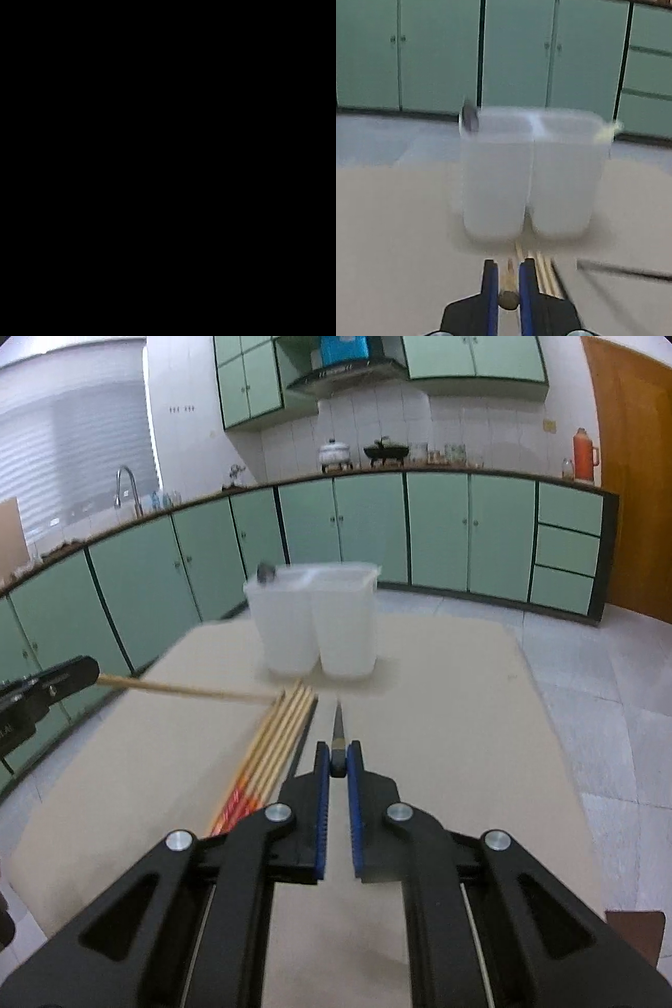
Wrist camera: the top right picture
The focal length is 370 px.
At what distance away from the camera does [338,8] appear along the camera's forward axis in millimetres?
1782

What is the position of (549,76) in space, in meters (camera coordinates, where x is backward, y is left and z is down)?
(-1.800, -0.233, -0.466)

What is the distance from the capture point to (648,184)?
0.51m

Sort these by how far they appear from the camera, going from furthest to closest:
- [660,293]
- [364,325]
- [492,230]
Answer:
[492,230]
[660,293]
[364,325]

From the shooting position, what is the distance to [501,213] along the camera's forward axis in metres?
0.37

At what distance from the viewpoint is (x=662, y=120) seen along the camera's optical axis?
1.79m

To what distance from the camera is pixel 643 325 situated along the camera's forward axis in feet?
0.94

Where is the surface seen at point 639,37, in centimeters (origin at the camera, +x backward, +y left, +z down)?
(-161.7, -66.0, -64.2)

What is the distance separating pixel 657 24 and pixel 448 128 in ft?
3.97

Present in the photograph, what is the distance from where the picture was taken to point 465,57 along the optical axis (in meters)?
1.83

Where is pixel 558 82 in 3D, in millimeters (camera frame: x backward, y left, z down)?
(-1807, -276, -438)

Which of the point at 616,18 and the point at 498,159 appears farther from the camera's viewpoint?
the point at 616,18

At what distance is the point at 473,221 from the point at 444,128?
1612 mm

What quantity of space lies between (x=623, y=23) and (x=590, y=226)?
4.900 feet

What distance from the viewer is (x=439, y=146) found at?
5.704 feet

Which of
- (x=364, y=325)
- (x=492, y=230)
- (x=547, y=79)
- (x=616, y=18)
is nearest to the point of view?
(x=364, y=325)

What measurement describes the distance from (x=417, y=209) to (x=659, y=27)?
1.61 meters

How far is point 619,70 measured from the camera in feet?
5.64

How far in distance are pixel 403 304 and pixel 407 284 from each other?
0.086 feet

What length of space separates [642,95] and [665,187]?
1393 millimetres

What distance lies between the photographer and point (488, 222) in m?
0.37

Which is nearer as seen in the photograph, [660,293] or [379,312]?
[379,312]

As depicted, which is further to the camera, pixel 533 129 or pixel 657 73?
pixel 657 73
